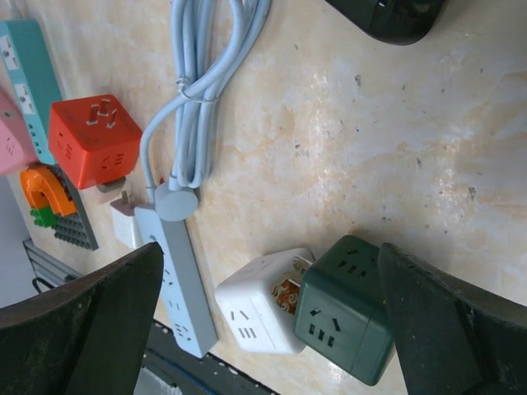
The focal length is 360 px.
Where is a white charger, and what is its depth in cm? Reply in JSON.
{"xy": [258, 295], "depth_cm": 22.6}
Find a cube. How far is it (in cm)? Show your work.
Location: (95, 133)
Edges: (89, 97), (101, 184)
Size in the image = √((101 − 89)² + (184 − 97)²) = 88 px
Actual size ≈ 8.1 cm
Distance = focal length × actual size ÷ size in the image = 360 × 8.1 ÷ 88 = 33.1 cm
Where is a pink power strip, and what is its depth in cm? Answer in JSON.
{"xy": [7, 151], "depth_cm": 50.4}
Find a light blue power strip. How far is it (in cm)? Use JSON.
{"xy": [17, 33], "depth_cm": 37.4}
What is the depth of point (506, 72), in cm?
15.4
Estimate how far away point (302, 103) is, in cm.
22.2
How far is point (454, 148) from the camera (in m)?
0.178
